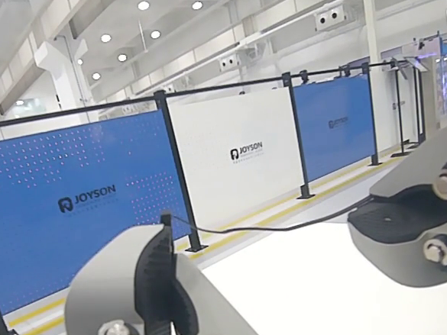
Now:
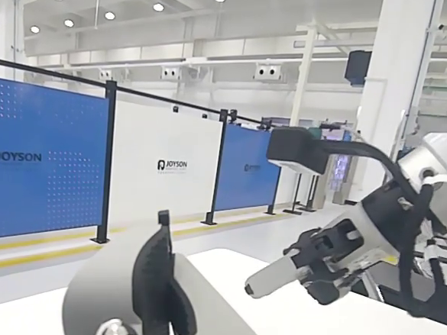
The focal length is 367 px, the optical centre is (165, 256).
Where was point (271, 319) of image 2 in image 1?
[362, 300]
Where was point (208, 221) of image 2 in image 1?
[304, 195]
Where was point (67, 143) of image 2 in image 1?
[135, 166]
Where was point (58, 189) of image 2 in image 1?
[140, 212]
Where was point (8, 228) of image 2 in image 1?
hidden
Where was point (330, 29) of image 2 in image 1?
out of view
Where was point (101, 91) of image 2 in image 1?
[154, 105]
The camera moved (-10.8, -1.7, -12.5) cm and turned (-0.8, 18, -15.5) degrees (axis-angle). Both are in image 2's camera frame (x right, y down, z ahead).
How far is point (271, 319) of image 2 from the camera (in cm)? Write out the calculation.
Same point in image 1: (362, 300)
Lens distortion: small
Without the rotation = (362, 300) rotated by (0.8, -18, 15.5) degrees = (217, 322)
Disparity in x = 217 - 271 = -54 px
Pixels from centre = 217 - 165 = 52 px
Depth = (focal length × move right - pixels from centre × move ahead) / disparity = (367 × (-10.8) - 52 × (-12.5)) / (-54) = (-3963.6 - (-650)) / (-54) = -3313.6 / (-54) = 61.4 cm
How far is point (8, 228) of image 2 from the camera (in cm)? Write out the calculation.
Same point in image 1: hidden, so can't triangulate
Depth ≈ 225.2 cm
